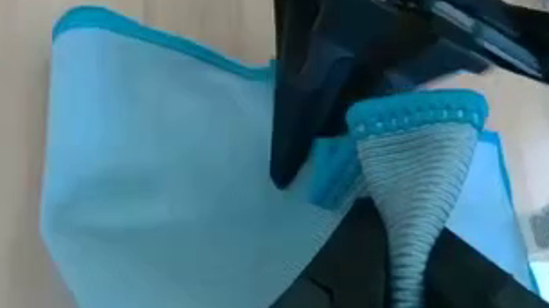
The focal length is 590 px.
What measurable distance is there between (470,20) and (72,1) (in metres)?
0.145

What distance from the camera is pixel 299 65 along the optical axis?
19.6cm

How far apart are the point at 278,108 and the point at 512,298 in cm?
14.6

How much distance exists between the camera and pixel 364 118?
0.336 ft

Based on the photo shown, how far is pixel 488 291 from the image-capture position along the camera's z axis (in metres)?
0.068

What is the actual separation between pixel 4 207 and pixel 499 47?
0.553ft

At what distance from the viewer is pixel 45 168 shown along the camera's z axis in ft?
0.635

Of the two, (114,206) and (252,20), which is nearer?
(114,206)

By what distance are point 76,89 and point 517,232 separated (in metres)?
0.240

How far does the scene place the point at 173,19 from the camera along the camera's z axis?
24.5cm

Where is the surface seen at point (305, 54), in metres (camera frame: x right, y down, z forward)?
(0.010, -0.033, 0.191)

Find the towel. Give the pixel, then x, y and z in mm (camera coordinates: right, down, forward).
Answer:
(416, 136), at (24, -3, 97)

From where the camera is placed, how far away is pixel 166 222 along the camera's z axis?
20.7 cm

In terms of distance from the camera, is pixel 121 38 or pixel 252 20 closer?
pixel 121 38

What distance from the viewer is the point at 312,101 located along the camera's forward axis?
19.7 centimetres

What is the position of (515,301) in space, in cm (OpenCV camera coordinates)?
(2.8, 1.7, 6.5)

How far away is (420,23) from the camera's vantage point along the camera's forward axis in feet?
0.601

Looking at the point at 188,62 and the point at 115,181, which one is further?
the point at 188,62
